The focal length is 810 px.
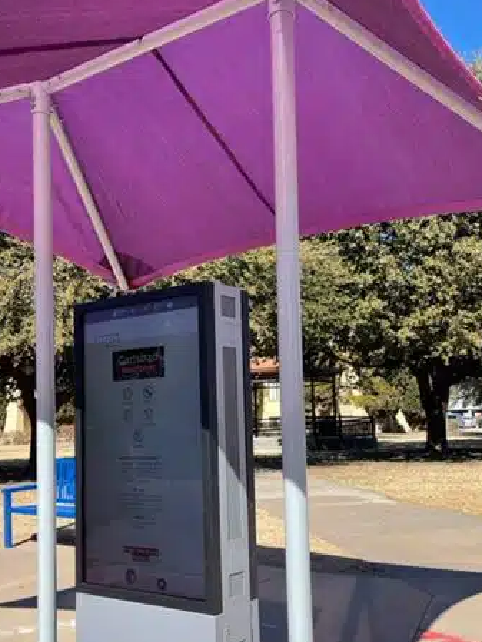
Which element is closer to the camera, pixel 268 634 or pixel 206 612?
pixel 206 612

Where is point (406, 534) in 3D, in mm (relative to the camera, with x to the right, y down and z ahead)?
(2091, 2689, 10233)

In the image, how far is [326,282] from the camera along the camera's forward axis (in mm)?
20424

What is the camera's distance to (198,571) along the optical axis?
3572 millimetres

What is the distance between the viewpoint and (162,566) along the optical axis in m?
3.72

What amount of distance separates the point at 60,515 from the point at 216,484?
6039 millimetres

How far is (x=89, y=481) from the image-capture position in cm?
405

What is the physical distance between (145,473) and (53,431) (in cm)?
86

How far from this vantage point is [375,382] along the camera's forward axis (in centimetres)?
4910

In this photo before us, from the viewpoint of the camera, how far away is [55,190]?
241 inches

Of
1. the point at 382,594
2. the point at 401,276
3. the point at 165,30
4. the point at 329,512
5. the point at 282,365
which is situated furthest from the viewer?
the point at 401,276

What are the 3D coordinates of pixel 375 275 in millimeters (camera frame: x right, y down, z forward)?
(3493, -1182, 21372)

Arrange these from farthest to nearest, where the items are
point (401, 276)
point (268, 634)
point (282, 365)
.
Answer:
point (401, 276) → point (268, 634) → point (282, 365)

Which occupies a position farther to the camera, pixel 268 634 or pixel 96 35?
pixel 268 634

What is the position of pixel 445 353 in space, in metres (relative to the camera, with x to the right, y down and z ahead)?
(5.11, 0.83, 20.53)

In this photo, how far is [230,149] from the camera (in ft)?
18.1

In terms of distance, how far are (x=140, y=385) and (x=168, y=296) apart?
46cm

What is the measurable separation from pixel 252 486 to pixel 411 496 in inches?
437

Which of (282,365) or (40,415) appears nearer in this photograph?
(282,365)

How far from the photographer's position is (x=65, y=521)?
10583 millimetres

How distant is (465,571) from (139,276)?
13.9 feet

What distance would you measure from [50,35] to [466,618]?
16.5 ft

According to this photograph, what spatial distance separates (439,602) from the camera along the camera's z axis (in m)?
6.67
